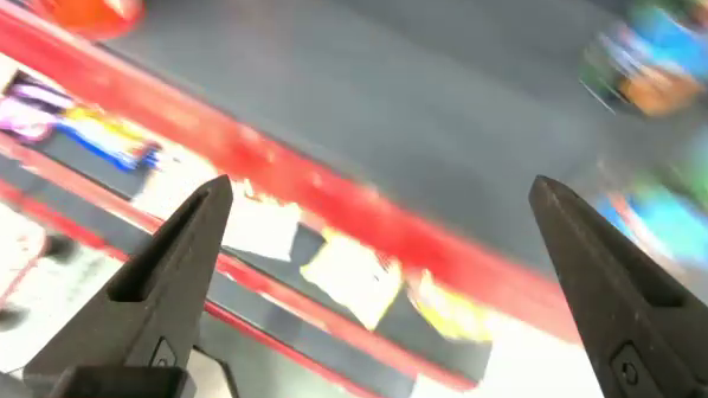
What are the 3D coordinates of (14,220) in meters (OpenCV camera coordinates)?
(-0.934, 0.060, 1.060)

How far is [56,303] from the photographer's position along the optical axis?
104.6 cm

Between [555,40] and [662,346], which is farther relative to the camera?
[555,40]

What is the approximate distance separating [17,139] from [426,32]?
0.71m

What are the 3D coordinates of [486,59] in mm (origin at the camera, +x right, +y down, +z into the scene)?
(106, -111, 313)

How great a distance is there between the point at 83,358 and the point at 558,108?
32.7cm

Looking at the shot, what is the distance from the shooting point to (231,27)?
28.5 centimetres

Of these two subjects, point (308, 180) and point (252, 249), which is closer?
point (308, 180)

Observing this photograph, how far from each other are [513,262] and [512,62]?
173 millimetres

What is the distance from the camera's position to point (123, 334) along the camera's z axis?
70mm

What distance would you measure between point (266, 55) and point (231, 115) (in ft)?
0.19

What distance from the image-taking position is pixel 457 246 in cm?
24.0

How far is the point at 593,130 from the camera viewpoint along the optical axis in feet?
0.97

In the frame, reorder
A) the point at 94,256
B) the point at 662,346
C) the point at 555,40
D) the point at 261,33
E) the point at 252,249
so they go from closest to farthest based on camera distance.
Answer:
the point at 662,346 → the point at 261,33 → the point at 555,40 → the point at 252,249 → the point at 94,256

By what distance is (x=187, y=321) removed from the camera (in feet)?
0.30

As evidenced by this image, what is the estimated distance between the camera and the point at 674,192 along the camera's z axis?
0.628 feet

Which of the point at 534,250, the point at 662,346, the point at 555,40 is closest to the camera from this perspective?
the point at 662,346

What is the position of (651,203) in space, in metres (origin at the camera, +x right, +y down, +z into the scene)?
(0.153, 0.002, 0.201)

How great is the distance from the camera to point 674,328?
0.07 metres

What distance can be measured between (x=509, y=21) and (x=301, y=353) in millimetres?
844

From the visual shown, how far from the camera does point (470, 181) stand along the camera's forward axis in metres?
0.26

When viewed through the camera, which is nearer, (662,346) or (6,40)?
(662,346)

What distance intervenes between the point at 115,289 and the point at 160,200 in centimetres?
61.9
